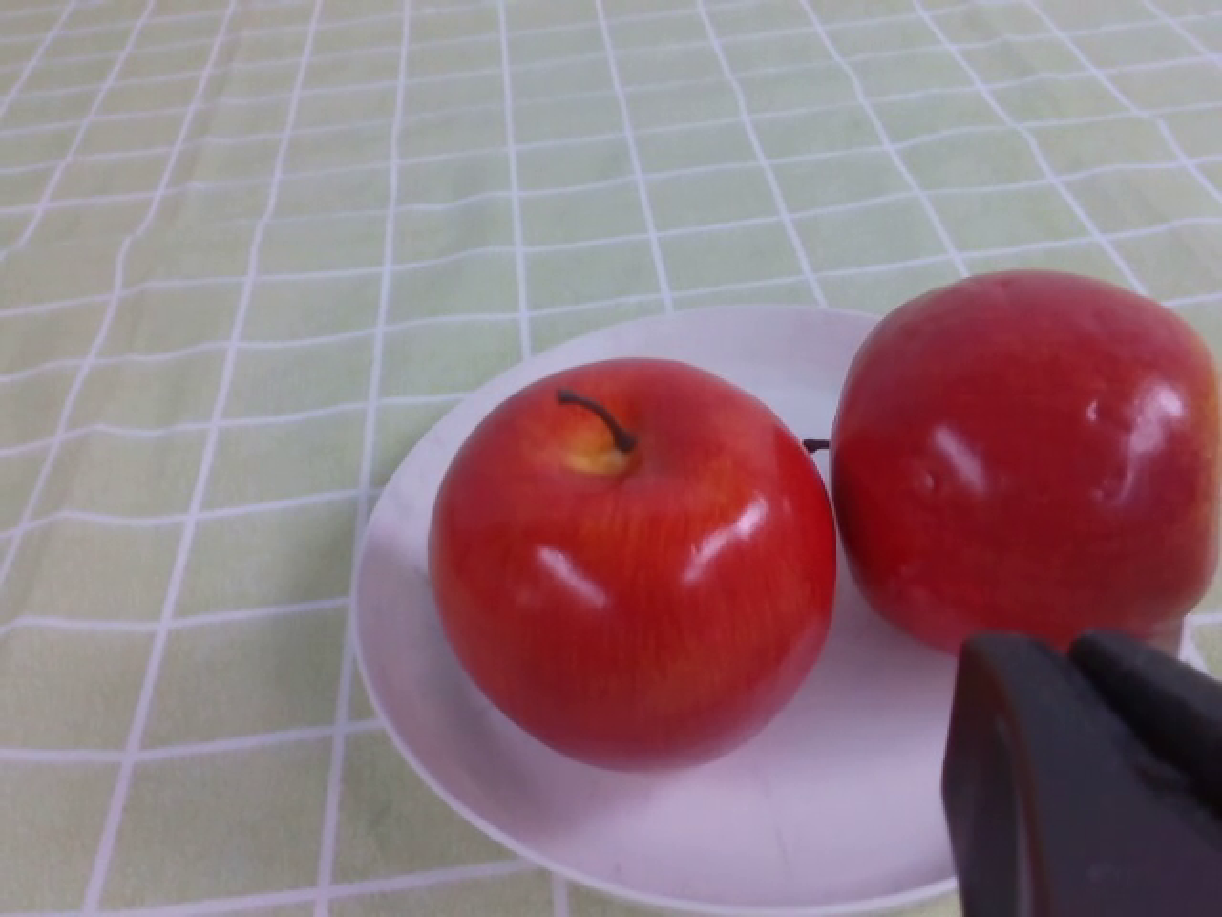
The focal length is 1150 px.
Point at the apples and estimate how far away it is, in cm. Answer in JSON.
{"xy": [631, 554], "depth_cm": 20.0}
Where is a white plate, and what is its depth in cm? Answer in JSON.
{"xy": [631, 841], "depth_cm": 23.4}
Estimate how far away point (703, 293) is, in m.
0.381
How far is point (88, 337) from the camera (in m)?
0.394
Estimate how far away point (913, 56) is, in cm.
50.0
